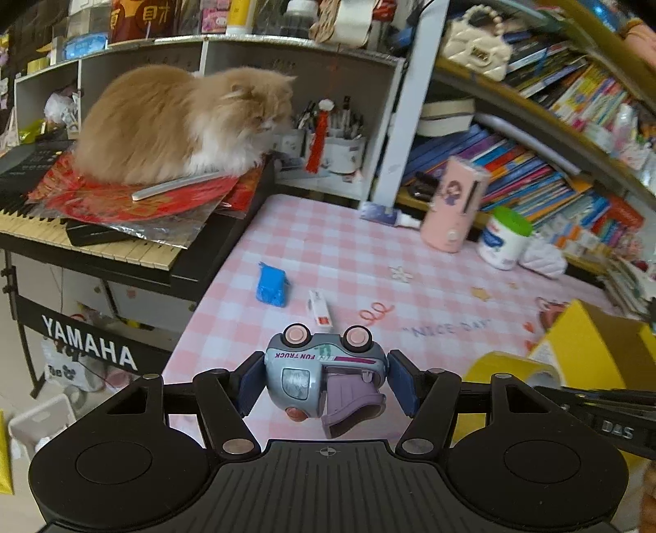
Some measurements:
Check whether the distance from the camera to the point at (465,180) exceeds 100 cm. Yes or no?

No

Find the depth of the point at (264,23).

Roughly 44.7 cm

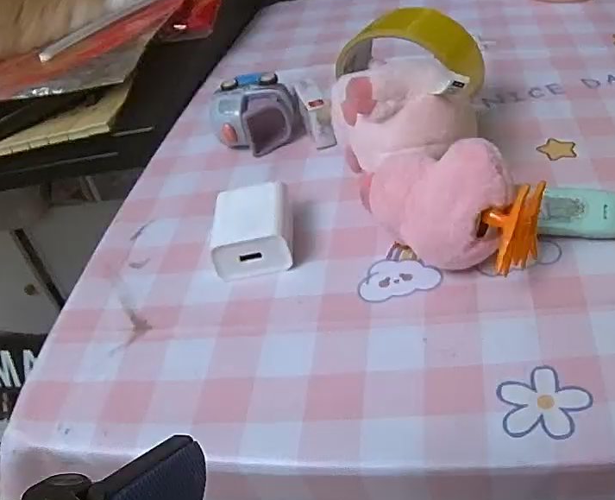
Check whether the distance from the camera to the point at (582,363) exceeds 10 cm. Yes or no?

Yes

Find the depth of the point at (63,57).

Roughly 54.2 cm

